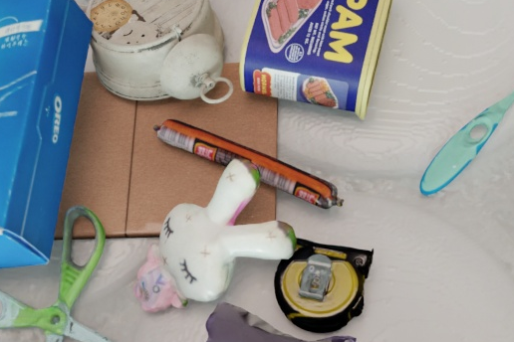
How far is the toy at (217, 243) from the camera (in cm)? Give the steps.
Edge pixels: (145, 311), (286, 223)
Actual size: about 11.2 cm
Size in pixels = sqrt((286 - 145)^2 + (311 - 223)^2) = 166 px
Focal length: about 910 px
Depth = focal length * actual size / size in pixels = 910 * 11.2 / 166 = 61.4 cm
